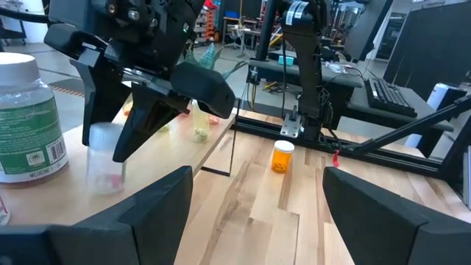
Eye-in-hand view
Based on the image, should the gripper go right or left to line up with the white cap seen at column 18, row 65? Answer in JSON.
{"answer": "left"}

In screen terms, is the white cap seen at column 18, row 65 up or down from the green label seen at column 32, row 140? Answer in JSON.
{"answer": "up"}

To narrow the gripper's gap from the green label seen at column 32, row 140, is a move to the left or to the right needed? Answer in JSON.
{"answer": "left"}

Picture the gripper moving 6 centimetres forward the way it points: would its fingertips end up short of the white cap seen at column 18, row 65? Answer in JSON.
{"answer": true}

